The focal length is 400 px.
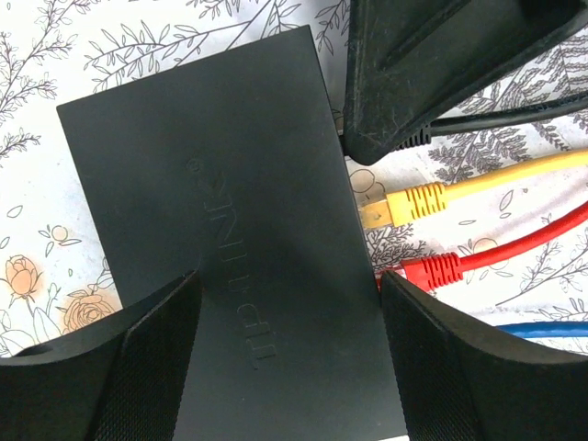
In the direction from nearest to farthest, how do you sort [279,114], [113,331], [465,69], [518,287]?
[113,331] < [465,69] < [279,114] < [518,287]

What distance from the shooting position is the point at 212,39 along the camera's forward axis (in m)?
0.165

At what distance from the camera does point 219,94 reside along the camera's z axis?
142mm

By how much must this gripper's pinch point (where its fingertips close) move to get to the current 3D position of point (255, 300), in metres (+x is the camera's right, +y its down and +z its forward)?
(-0.014, 0.010, 0.001)

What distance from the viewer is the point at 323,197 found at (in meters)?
0.143

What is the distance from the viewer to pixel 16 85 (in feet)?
0.575

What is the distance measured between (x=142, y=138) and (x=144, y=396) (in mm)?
92

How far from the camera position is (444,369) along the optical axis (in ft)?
0.277

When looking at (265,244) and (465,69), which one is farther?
(265,244)

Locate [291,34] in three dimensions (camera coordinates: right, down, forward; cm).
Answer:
(-0.1, -6.4, 13.7)

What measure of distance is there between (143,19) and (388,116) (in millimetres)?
112

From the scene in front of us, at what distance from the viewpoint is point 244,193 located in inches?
5.73

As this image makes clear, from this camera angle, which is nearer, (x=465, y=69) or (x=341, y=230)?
(x=465, y=69)

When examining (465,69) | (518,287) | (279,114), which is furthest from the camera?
(518,287)

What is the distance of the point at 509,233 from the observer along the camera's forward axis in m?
0.164

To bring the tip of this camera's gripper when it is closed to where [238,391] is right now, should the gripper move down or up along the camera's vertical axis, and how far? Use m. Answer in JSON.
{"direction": "down", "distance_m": 0.047}

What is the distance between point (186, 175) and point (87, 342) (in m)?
0.079

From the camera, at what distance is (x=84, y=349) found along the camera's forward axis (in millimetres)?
72

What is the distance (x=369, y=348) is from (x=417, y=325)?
0.051 metres

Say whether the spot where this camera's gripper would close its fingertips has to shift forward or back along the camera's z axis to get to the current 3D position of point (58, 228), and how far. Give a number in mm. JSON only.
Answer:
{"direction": "forward", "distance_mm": 33}

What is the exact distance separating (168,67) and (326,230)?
97 mm

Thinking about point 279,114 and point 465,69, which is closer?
point 465,69

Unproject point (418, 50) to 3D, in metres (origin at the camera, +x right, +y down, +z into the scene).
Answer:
(0.038, -0.051, 0.120)

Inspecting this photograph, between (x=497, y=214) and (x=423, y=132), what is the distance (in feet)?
0.164

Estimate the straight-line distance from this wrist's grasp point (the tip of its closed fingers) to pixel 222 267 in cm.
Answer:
2.6

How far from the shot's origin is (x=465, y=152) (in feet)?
0.529

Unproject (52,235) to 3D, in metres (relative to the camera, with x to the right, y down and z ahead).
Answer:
(-0.112, 0.007, 0.183)
